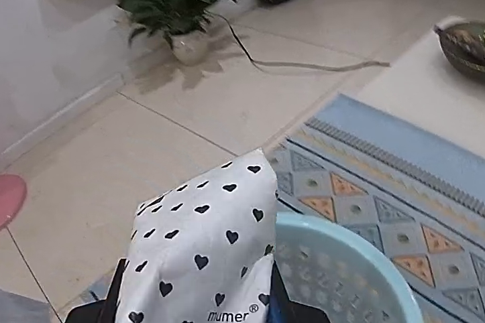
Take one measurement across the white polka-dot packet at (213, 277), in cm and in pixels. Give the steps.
Real span ≈ 3.5 cm
Edge pixels: (126, 267), (269, 284)
Span in the image = √((269 − 126)² + (284 − 267)²) = 144 px
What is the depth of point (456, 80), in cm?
81.5
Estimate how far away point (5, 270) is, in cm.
132.0
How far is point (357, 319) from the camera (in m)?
0.359
